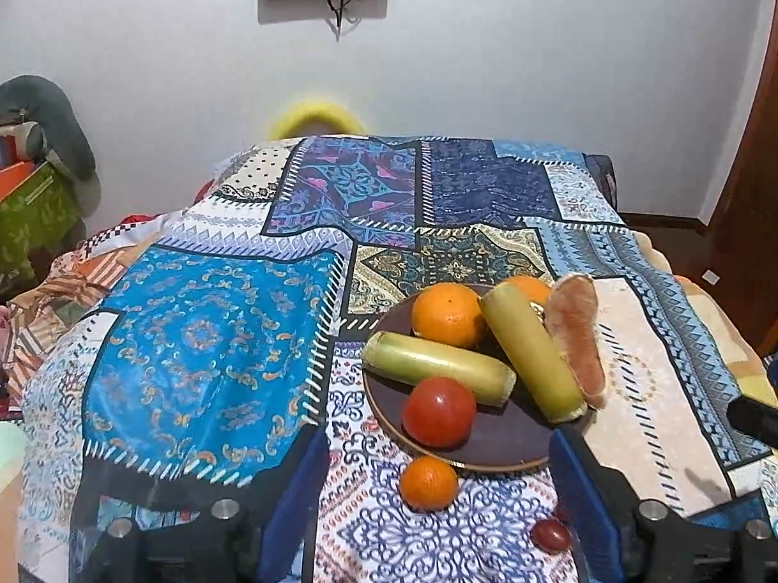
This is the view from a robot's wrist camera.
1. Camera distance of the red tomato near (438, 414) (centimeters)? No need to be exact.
About 24 cm
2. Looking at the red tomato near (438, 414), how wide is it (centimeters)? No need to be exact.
About 4 cm
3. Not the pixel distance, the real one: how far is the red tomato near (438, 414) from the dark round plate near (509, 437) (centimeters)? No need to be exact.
About 7 cm
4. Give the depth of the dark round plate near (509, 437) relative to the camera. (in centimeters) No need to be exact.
About 28 cm
